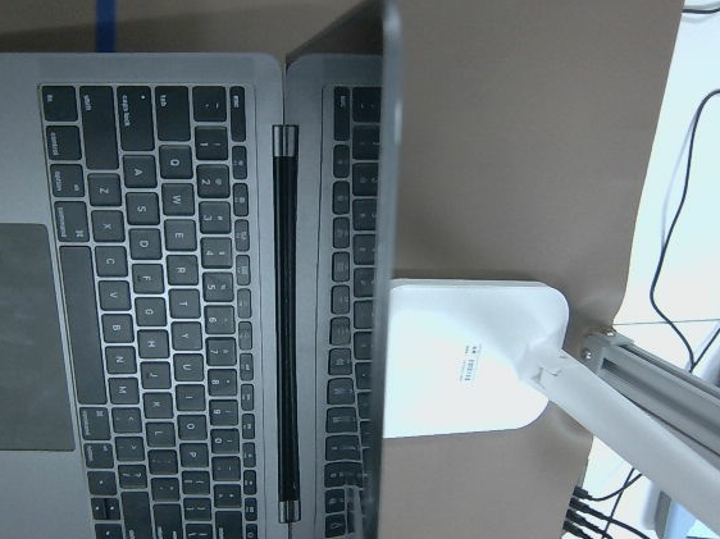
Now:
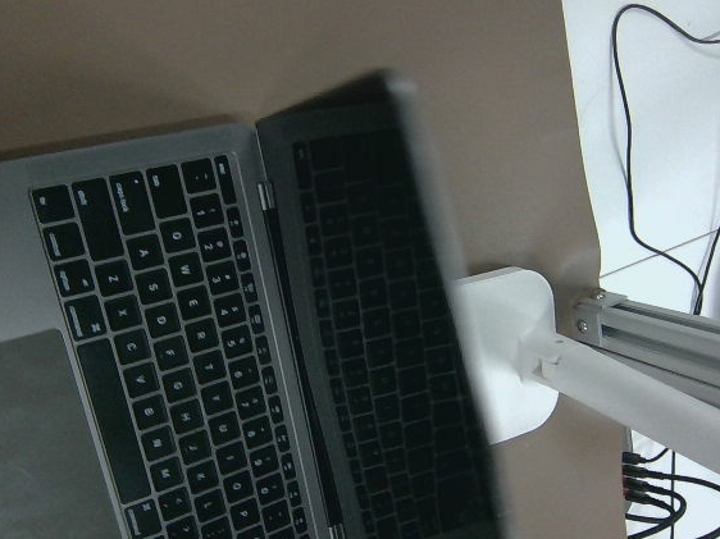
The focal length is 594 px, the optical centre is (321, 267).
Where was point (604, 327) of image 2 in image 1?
[605, 360]
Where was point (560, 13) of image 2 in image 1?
[663, 77]
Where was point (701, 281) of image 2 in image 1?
[695, 359]
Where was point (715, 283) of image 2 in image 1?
[707, 365]
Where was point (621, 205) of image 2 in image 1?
[651, 267]
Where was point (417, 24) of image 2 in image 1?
[540, 44]
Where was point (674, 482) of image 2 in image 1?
[610, 524]
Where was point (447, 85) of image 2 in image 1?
[547, 105]
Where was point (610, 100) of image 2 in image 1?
[675, 171]
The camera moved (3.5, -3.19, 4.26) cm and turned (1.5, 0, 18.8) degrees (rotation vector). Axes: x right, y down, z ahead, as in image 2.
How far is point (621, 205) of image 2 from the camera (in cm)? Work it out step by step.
Match in image 1: (651, 267)
Lens distortion: small
Corrected for the turn = (651, 267) rotated by (-1.5, 0, -18.8) degrees = (635, 176)
Disparity in y = 176 - 205 = -29 px
Pixels from centre = 176 - 267 = -91 px
Depth = (focal length * move down - pixels from centre * move ahead) / disparity = (594 * (-3.19) - (-91) * 4.26) / (-29) = (-1894.86 - (-387.66)) / (-29) = -1507.2 / (-29) = 52.0 cm
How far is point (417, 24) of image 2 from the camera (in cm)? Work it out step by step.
Match in image 1: (540, 44)
Lens distortion: small
Corrected for the turn = (540, 44) rotated by (-1.5, 0, -18.8) degrees = (458, 4)
Disparity in x = 458 - 417 = 41 px
Pixels from centre = 458 - 321 = 137 px
Depth = (focal length * move right - pixels from centre * move ahead) / disparity = (594 * 3.5 - 137 * 4.26) / 41 = (2079 - 583.62) / 41 = 1495.38 / 41 = 36.5 cm
